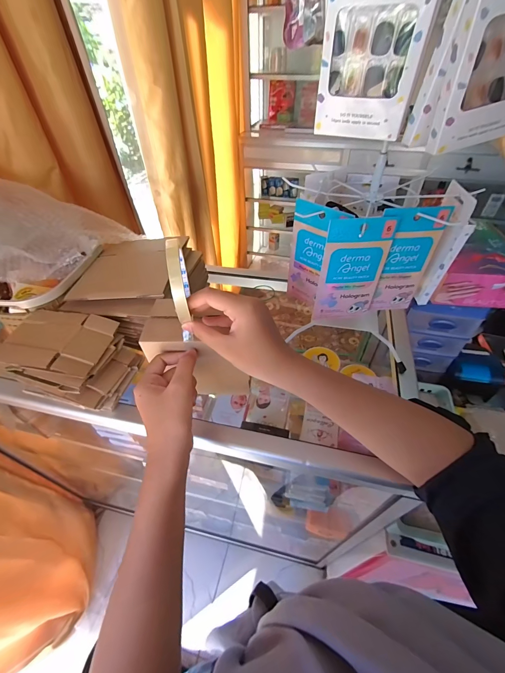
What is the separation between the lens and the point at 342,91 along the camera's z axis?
0.231m

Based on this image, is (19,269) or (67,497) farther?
(67,497)

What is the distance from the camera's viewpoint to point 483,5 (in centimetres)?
16.7

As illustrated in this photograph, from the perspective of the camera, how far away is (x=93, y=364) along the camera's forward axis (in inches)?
15.63

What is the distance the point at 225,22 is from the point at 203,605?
216.9 cm

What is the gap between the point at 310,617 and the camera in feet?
0.851

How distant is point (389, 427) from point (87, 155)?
86.3 cm

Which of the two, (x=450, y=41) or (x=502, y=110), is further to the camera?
(x=502, y=110)

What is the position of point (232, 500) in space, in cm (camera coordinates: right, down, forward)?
(-8.6, 70.2, 123.8)

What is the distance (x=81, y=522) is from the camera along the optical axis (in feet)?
3.568

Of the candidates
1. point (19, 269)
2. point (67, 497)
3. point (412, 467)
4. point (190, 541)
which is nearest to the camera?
point (412, 467)

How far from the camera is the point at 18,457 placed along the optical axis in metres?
0.850

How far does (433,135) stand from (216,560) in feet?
4.600

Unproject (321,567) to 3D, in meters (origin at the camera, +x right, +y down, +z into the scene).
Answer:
(0.240, 0.809, 1.014)

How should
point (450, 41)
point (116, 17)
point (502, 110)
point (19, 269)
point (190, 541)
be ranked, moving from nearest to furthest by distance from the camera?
point (450, 41), point (502, 110), point (19, 269), point (116, 17), point (190, 541)

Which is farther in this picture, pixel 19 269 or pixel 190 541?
pixel 190 541

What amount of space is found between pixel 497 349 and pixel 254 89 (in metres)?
1.711

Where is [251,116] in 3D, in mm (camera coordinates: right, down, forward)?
(-7, -1250, 1649)

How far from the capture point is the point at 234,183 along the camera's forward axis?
1536mm

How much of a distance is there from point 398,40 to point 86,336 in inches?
17.72

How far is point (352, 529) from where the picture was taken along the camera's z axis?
0.592 m

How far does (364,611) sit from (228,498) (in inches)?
44.30

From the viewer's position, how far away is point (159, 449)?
284mm
